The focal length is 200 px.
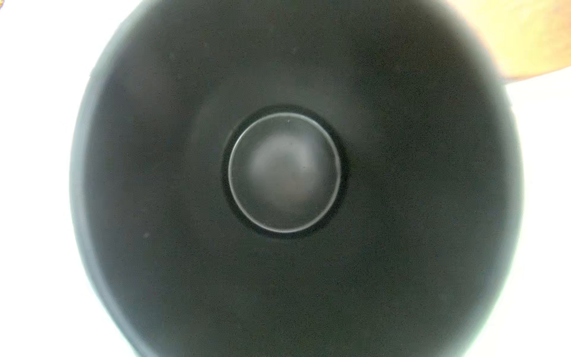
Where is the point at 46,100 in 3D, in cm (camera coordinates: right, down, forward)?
(-18.0, -5.9, 16.1)

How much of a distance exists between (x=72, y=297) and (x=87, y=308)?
17 mm

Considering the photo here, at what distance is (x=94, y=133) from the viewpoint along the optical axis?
6.0 cm

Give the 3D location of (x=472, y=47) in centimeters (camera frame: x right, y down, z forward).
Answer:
(5.7, -3.5, 5.7)

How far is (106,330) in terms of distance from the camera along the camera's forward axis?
17.0cm

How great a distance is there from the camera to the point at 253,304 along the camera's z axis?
0.078 m

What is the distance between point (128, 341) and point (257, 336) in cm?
3.5

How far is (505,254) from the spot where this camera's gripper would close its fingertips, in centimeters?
8.2

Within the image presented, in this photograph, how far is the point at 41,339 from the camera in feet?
0.598

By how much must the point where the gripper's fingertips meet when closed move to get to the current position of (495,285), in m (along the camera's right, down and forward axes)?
(0.058, -0.025, -0.043)

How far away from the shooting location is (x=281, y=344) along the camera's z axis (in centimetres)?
5.9

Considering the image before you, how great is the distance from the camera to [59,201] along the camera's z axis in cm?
16.6

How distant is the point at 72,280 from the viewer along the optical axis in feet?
0.562

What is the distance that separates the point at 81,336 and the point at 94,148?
211 mm

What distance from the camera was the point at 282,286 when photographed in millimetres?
92

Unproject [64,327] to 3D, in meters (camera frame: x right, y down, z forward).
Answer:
(-0.182, 0.124, 0.177)

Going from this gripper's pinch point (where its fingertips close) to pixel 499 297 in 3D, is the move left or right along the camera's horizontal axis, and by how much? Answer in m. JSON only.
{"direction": "right", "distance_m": 0.059}

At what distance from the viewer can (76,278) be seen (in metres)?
0.170

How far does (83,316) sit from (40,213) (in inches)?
3.57

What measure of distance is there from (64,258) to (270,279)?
0.191 meters

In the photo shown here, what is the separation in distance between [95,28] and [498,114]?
23.5 cm
